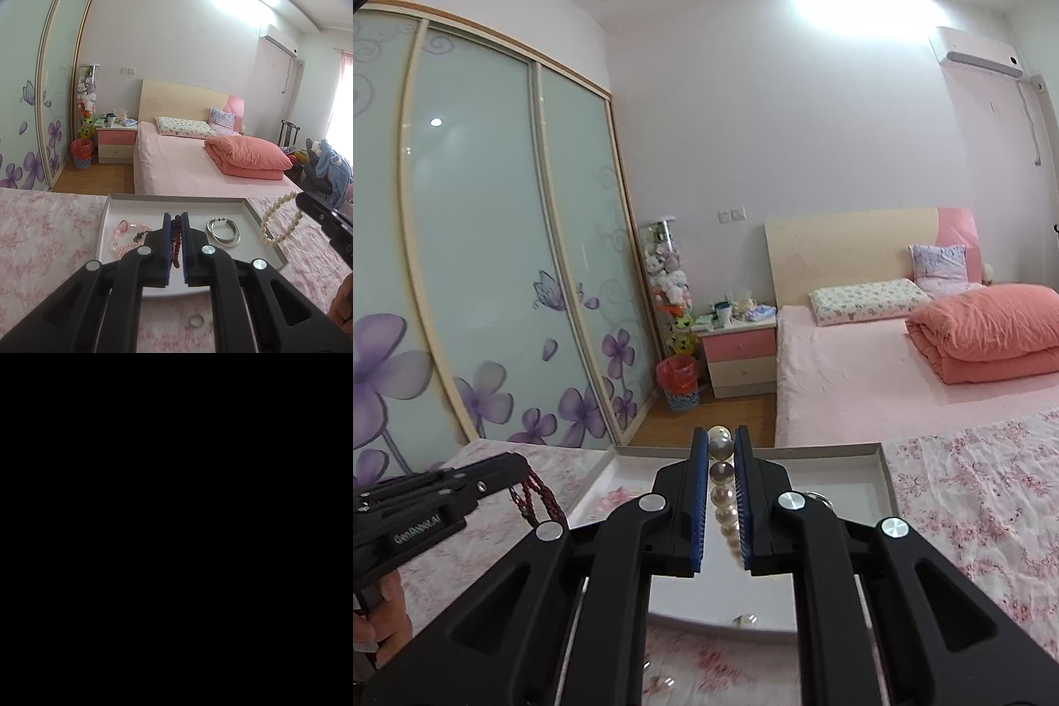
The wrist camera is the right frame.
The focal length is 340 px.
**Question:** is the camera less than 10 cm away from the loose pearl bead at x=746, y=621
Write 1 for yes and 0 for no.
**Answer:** 0

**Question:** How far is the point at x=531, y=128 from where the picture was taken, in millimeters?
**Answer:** Around 1208 mm.

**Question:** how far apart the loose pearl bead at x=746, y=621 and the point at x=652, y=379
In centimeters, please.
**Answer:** Approximately 218.1 cm.

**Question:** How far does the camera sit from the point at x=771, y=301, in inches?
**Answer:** It's roughly 87.4 in from the lens.

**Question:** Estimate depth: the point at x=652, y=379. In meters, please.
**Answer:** I'd estimate 2.331 m.

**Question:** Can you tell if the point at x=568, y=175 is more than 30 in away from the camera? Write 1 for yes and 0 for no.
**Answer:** 1

